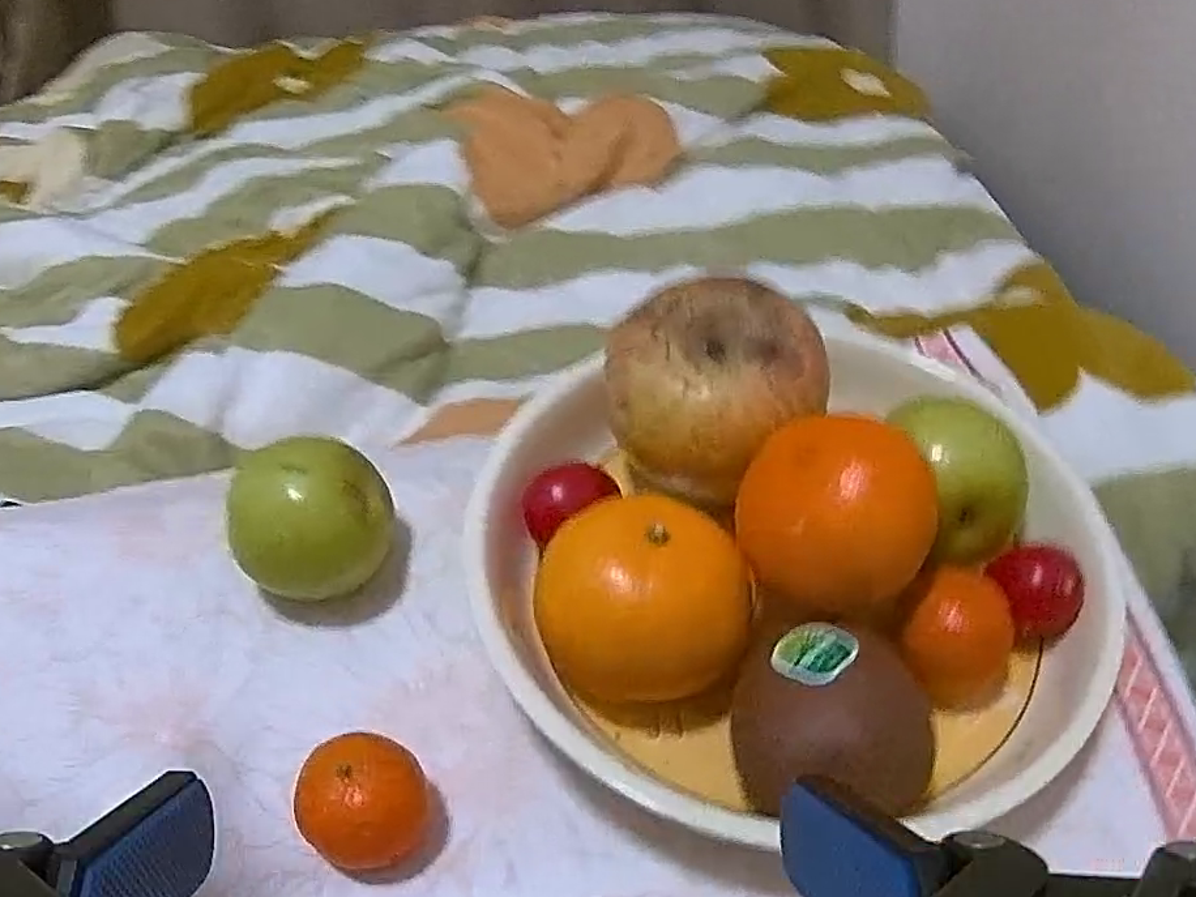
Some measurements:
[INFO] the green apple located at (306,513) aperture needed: 5 centimeters
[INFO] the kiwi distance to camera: 22 centimeters
